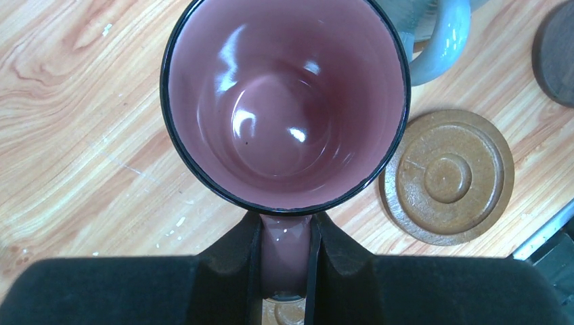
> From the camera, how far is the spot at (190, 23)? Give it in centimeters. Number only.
9.7
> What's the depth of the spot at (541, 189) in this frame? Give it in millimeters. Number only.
250
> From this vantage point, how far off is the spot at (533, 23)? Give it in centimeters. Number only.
23.6
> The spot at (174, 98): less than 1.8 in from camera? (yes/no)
no
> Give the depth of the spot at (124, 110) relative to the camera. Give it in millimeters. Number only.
218
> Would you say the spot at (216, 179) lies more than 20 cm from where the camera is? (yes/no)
no
